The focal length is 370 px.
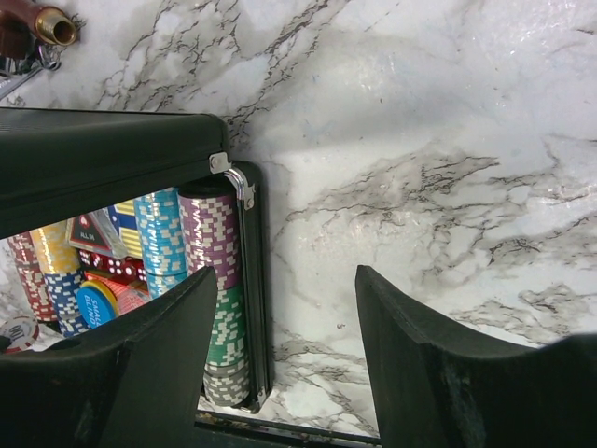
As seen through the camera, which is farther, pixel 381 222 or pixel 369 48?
pixel 381 222

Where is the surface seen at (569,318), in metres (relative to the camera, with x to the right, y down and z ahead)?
(0.151, 0.052, 0.203)

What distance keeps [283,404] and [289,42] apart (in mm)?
298

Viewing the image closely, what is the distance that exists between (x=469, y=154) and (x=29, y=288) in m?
0.418

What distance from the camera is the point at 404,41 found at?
7.51 inches

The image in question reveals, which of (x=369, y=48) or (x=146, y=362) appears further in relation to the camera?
(x=369, y=48)

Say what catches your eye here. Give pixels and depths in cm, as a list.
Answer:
- case wall (252,280): 25.8 cm

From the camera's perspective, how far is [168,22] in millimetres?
248

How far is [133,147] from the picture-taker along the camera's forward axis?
0.149 meters

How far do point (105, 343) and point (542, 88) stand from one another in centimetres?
20.4

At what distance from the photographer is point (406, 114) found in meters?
0.203

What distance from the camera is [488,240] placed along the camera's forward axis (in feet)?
0.680

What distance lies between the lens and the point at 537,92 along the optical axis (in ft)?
0.570

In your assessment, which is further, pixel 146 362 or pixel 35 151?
pixel 35 151

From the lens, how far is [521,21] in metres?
0.167

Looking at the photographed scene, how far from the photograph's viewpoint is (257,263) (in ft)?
0.856

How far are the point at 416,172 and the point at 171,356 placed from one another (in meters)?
0.168

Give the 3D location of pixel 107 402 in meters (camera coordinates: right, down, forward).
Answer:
(-0.034, 0.031, 0.063)
